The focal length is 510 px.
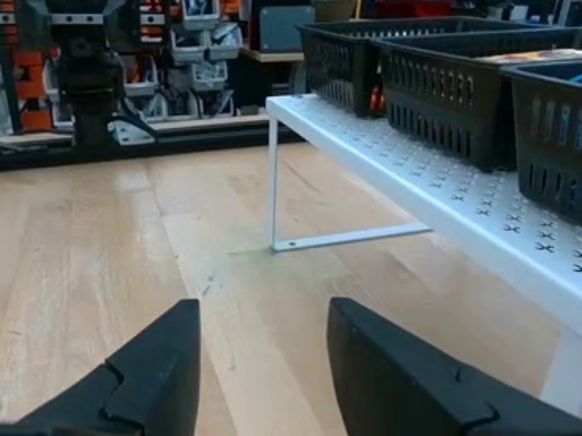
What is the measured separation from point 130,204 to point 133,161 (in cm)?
15.6

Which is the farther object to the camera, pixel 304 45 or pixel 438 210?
pixel 304 45

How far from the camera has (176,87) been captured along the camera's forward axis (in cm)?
250.9

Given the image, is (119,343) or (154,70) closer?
(119,343)

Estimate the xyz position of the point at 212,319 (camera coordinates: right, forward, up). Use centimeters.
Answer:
(-5.9, 37.7, -7.6)

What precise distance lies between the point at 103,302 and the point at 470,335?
0.272 m

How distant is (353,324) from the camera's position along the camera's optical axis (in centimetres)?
9.3

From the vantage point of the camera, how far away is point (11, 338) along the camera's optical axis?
0.340 meters

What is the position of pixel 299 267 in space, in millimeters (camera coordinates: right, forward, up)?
(6, 453, -44)

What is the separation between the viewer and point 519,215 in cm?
22.3

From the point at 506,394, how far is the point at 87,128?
70.0 centimetres

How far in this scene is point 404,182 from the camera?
0.838ft

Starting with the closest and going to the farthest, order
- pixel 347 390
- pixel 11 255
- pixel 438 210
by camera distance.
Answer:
1. pixel 347 390
2. pixel 438 210
3. pixel 11 255

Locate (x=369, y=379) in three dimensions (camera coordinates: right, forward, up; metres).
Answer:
(0.012, 0.085, -0.026)

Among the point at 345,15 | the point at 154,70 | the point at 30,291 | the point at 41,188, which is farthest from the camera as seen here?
the point at 345,15

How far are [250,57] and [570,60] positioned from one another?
2.404m

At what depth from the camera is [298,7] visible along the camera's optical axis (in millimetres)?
2408

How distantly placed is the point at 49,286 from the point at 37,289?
0.035 feet

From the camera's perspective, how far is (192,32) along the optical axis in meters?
2.343

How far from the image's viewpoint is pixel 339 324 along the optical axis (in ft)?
0.322

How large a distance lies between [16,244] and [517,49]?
1.471ft

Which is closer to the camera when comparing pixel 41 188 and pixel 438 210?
pixel 438 210

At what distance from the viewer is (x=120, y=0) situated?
1.617 feet
